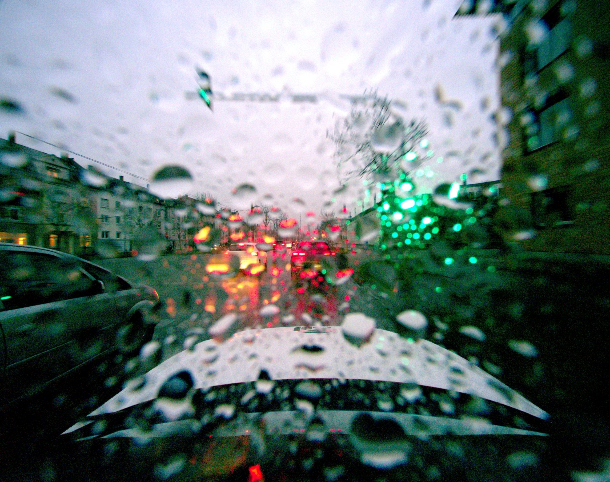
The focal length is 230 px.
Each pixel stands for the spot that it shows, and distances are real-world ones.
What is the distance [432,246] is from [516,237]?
19.2 metres

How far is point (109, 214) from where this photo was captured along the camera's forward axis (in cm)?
4544

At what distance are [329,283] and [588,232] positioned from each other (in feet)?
30.0

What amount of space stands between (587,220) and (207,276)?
1453cm

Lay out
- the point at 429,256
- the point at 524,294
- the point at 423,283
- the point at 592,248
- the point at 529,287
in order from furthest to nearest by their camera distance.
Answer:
the point at 429,256
the point at 592,248
the point at 423,283
the point at 529,287
the point at 524,294

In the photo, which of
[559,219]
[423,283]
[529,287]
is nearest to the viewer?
[529,287]

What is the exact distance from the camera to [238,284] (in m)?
10.2

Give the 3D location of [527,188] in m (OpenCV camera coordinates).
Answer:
(9.68, -2.24, 10.12)

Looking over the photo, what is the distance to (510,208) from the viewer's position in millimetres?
11028

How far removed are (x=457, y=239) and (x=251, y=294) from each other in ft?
93.7

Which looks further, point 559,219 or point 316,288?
point 559,219

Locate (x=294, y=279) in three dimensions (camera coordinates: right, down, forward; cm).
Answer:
(-52, 139, 818)

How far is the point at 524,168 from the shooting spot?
10.2m

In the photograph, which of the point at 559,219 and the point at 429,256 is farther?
the point at 429,256

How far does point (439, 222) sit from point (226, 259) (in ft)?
91.4

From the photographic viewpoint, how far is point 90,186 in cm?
4199

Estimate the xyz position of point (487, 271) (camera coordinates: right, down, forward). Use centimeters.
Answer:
(649, 113, 828)

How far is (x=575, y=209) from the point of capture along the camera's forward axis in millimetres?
8317

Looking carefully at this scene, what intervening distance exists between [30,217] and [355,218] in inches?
2171

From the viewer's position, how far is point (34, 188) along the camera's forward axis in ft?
109

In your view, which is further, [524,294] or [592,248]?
[592,248]

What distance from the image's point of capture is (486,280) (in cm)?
684

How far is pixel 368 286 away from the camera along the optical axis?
7.64 m
